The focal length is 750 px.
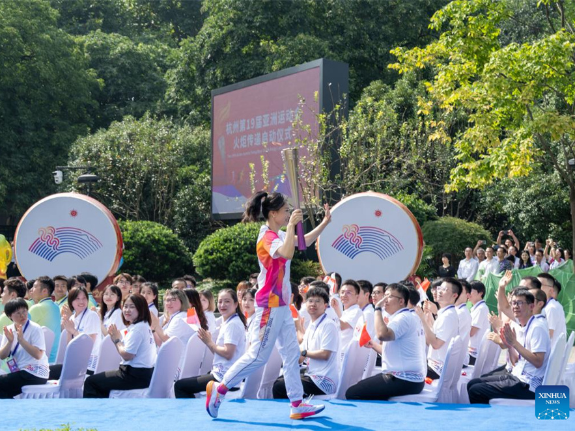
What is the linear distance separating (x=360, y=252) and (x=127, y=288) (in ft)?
10.3

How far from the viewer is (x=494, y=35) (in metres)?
13.2

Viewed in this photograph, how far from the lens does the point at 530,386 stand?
18.1 ft

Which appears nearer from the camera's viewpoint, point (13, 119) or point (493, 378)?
point (493, 378)

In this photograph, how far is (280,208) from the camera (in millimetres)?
5270

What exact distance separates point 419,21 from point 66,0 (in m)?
16.1

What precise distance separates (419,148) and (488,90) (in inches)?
284

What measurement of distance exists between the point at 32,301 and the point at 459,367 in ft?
16.4

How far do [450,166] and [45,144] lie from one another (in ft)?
46.2

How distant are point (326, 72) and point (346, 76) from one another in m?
0.56

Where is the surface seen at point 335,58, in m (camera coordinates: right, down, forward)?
(1.48, -4.83, 23.03)

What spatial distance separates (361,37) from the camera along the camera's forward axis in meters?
24.0

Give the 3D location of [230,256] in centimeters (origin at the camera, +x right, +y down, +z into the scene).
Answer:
(-119, 85, 1574)

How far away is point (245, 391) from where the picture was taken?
6.21 m

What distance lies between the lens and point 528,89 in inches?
478

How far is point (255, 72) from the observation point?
23844 mm

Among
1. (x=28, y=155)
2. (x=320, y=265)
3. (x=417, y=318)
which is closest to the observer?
(x=417, y=318)

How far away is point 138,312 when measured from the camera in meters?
6.36

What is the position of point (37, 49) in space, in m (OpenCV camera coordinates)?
(-8.35, -5.56, 25.05)

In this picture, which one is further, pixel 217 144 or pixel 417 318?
pixel 217 144

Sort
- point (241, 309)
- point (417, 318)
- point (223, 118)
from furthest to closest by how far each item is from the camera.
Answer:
point (223, 118) → point (241, 309) → point (417, 318)

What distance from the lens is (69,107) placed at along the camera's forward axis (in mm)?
26894

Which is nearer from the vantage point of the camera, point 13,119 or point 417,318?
point 417,318
